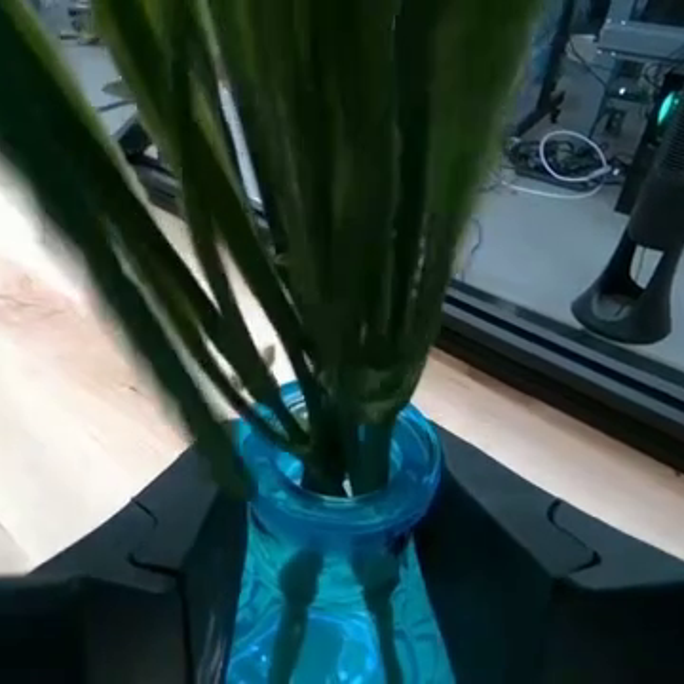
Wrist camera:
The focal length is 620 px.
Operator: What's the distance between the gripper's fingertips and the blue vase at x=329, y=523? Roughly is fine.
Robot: Estimated at 3 centimeters.
